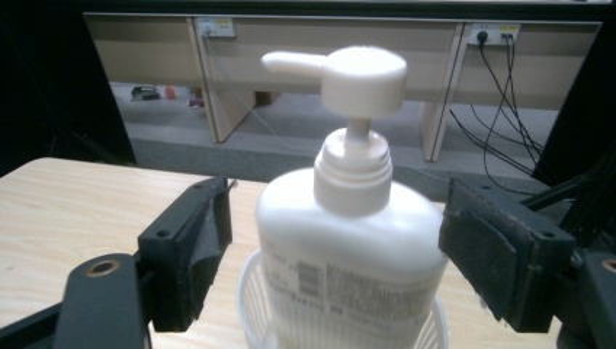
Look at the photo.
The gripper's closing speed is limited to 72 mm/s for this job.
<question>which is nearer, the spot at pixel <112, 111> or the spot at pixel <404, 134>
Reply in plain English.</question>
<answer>That would be the spot at pixel <112, 111>.</answer>
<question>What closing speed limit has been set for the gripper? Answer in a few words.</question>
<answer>72 mm/s</answer>
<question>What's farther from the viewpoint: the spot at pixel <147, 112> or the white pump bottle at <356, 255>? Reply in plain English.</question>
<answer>The spot at pixel <147, 112> sits farther back.</answer>
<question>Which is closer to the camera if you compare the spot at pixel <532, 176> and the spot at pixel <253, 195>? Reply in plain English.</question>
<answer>It looks like the spot at pixel <253, 195> is nearer.</answer>
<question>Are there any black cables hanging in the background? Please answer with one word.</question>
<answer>Yes</answer>
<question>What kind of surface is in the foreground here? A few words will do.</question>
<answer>A light wood-look tabletop</answer>
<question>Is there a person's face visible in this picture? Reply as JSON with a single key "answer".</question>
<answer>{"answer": "no"}</answer>
